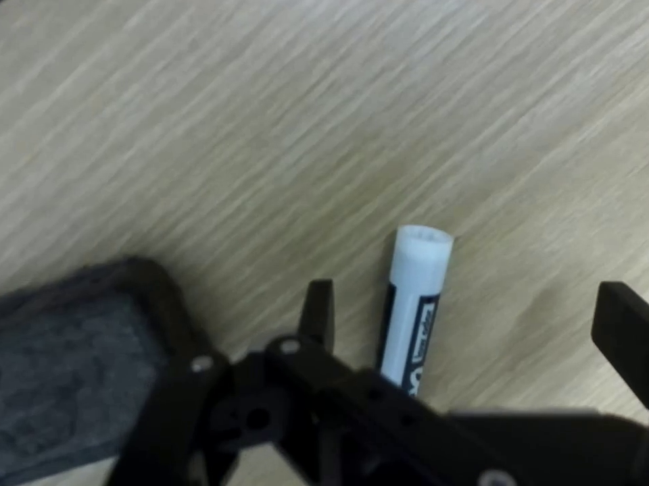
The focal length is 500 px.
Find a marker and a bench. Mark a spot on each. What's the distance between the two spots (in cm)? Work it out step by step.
Marker: pixel (422, 266), depth ≈ 15.6 cm
Bench: pixel (609, 136), depth ≈ 16.9 cm
Gap across the image ≈ 7.9 cm
Depth gap = 16.9 − 15.6 = 1.3 cm
Total distance = √(gap across the image² + depth gap²) = √(7.9² + 1.3²) = 8.0 cm
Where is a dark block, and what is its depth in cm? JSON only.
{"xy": [49, 378], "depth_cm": 13.3}
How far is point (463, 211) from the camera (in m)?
0.169
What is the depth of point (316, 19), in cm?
14.3
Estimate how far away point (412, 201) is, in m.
0.165
